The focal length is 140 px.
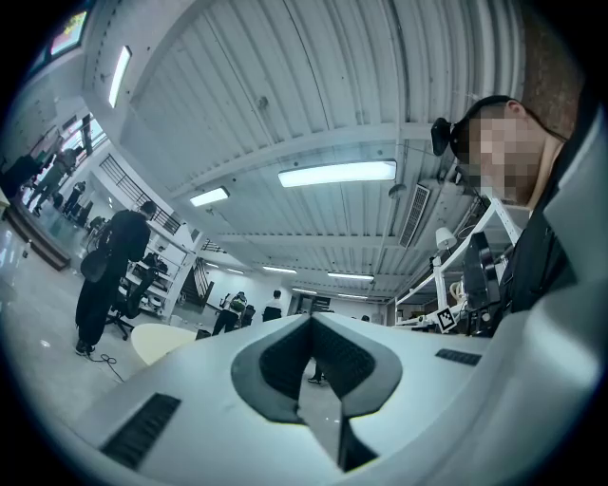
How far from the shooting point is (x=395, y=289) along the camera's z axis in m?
4.746

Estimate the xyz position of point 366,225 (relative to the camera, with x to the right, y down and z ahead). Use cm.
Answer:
(104.1, -26.8, 240.1)

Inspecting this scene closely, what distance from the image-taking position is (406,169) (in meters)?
1.390

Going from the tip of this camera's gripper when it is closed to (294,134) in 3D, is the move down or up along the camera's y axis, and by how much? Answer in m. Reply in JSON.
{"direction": "up", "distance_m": 1.234}

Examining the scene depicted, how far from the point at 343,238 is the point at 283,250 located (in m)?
1.899

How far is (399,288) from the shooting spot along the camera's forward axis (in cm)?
460.7

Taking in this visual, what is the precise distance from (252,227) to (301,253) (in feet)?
4.954

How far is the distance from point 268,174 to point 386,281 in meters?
4.656

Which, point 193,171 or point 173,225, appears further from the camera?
point 173,225

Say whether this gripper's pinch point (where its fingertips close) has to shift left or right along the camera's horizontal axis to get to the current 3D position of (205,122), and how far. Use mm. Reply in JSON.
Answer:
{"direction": "left", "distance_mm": 1308}

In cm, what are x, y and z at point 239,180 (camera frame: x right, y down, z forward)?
(-110.0, -98.6, 213.3)

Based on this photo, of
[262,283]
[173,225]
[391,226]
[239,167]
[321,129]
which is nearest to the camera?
[321,129]

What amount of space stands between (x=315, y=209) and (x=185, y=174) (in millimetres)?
2629

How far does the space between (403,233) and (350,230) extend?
0.938 meters

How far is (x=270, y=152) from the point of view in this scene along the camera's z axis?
141.4 centimetres

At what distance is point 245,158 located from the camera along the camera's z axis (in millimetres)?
1570

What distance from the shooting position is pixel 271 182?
2.060 meters

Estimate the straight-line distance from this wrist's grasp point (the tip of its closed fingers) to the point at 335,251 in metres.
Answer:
3.388

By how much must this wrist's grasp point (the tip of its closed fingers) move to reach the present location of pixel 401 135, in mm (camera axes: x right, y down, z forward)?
(839, -1002, 863)

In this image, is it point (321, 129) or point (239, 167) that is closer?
point (321, 129)

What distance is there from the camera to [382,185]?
167.3 cm

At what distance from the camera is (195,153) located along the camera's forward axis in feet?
5.658

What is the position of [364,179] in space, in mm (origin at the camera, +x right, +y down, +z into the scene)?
(555, -589, 1271)

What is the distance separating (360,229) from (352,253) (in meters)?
0.995

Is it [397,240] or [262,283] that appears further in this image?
[262,283]

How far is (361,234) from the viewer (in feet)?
8.748

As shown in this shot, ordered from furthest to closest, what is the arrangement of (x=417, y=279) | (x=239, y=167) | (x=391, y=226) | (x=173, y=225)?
(x=173, y=225), (x=417, y=279), (x=391, y=226), (x=239, y=167)
